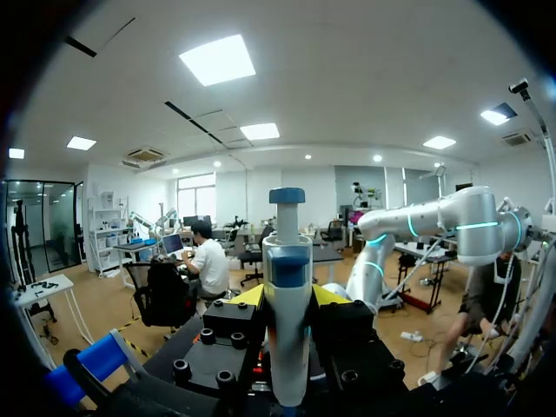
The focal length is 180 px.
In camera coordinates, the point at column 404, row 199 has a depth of 5.20 meters.
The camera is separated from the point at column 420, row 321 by 1.42 meters.
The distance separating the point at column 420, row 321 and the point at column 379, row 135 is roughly 3.19 meters.
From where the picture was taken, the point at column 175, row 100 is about 1.59 meters away.
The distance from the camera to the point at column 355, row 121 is 2.55 meters.
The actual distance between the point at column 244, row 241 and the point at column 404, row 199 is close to 5.10 meters.
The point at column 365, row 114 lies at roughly 2.28 meters from the camera.
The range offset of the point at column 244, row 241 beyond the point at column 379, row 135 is 0.94 meters.
